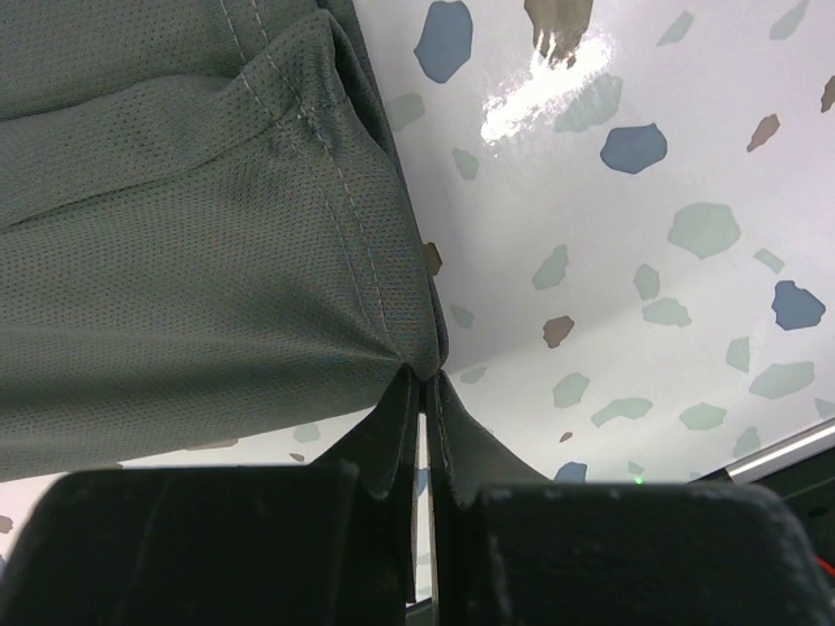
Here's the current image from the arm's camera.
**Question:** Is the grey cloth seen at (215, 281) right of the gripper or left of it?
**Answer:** left

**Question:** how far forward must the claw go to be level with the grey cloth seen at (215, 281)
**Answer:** 1.2 centimetres

